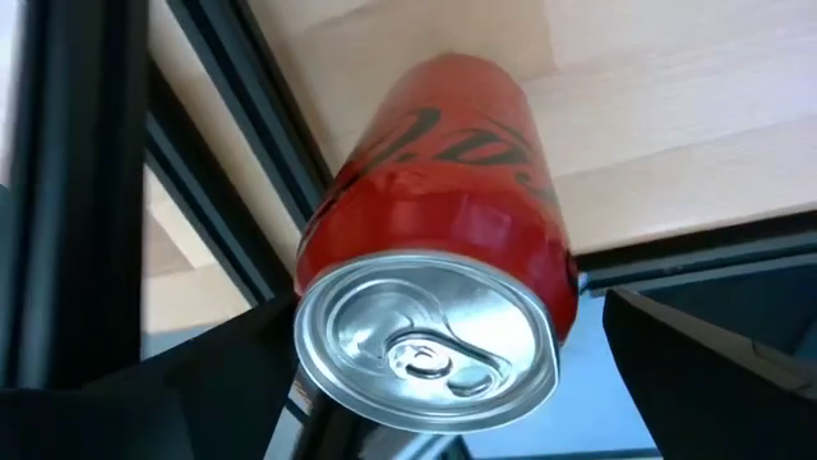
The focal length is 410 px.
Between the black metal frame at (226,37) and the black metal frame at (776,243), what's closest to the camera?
The black metal frame at (226,37).
